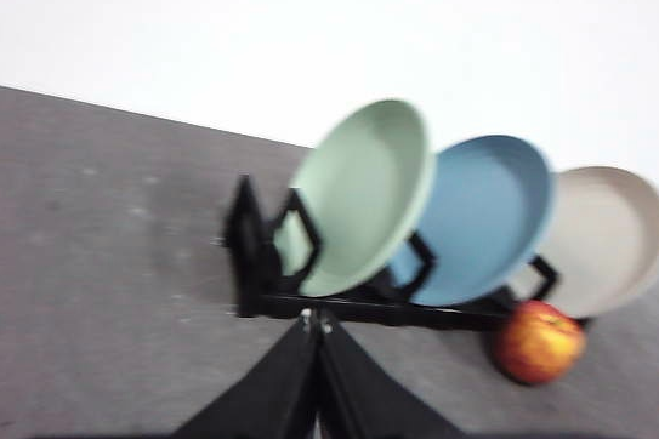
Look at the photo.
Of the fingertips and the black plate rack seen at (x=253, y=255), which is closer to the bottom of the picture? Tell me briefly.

The fingertips are nearer the bottom of the picture than the black plate rack seen at (x=253, y=255).

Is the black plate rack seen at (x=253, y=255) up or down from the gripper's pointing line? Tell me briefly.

Move the gripper down.

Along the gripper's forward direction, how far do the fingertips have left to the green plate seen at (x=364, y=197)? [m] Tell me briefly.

Close to 0.391 m.

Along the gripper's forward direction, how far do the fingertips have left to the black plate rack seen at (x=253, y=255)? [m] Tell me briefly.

Close to 0.315 m.

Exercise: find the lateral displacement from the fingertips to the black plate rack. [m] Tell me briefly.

About 0.054 m left, I think.

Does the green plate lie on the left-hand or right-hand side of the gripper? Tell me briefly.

right

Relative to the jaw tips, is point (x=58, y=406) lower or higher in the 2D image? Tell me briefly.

Point (x=58, y=406) is lower in the 2D image.

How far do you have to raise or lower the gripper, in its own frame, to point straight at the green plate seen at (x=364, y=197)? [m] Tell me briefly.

Go 0.093 m down.

